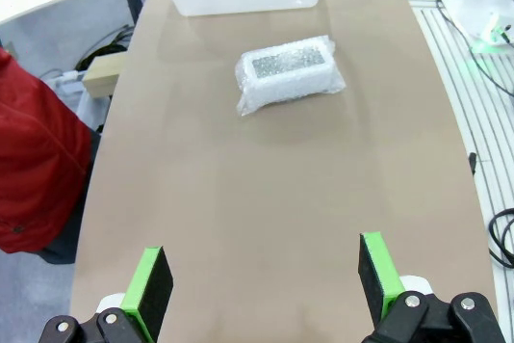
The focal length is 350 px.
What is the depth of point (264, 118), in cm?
54.7
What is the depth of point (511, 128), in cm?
63.5
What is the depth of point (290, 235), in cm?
45.2
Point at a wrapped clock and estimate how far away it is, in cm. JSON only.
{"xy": [288, 73], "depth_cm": 51.8}
